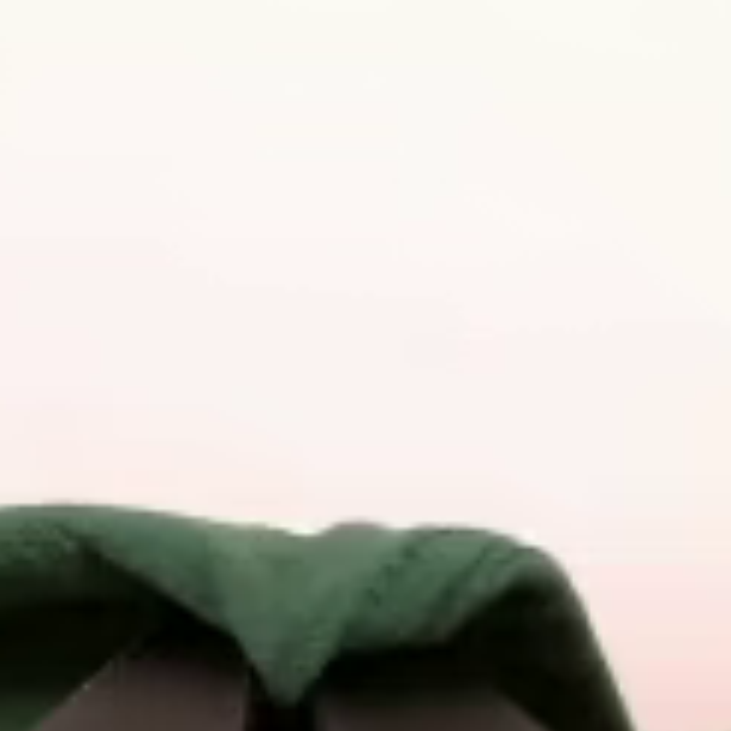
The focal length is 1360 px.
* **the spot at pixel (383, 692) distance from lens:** 0.12 meters
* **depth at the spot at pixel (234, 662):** 0.12 meters
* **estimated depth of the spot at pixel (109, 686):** 0.12 meters
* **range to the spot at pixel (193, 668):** 0.12 meters
